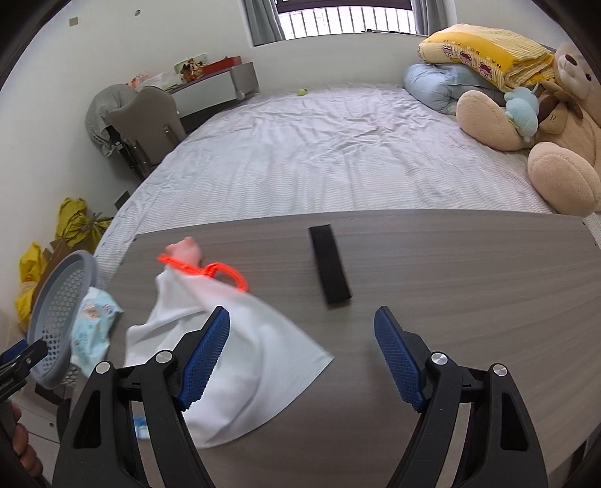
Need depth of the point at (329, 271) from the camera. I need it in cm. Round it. 17
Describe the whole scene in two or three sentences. A grey wood-look surface stands in front of a bed with a white cover, and a white cloth, something orange-red and a small black object lie on it. A large plush toy and pillows sit at the far right of the bed, below a window with grey curtains. Two dark gripper fingers with blue pads reach in from the bottom of the view.
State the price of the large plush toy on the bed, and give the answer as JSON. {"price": null, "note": "The photo can't show what the plush toy cost."}
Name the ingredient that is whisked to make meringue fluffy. Egg whites
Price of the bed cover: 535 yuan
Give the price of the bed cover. 535 yuan
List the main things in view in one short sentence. There is a bed, a grey tabletop, a white cloth, a small black object, a plush toy, pillows, a basket, a chair and a window.
